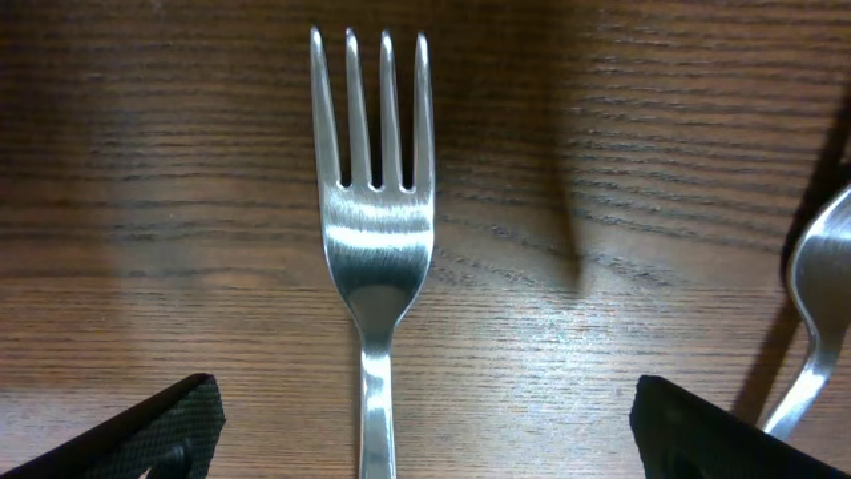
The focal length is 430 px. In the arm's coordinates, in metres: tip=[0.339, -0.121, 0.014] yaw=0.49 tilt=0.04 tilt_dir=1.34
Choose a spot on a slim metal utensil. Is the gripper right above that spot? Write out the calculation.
Slim metal utensil: at (376, 217)
Spot straight below the gripper: (419, 331)
Offset right in the image: about -0.010 m
Offset up in the image: about 0.034 m
Image right, in the arm's axes = (cos(yaw), sin(yaw)) = (cos(0.49), sin(0.49)) = (0.882, 0.471)
Image up, in the arm's axes = (-sin(yaw), cos(yaw)) = (-0.471, 0.882)
Move = offset right * image right + offset up * image up = -0.010 * (0.882, 0.471) + 0.034 * (-0.471, 0.882) = (-0.025, 0.025) m
Goal = tip + move = (0.339, -0.121) + (-0.025, 0.025) = (0.314, -0.096) m
Length of the move = sqrt((-0.025)^2 + 0.025^2) = 0.035 m
Lined up (within 0.02 m)? 0.035 >= 0.02, so no
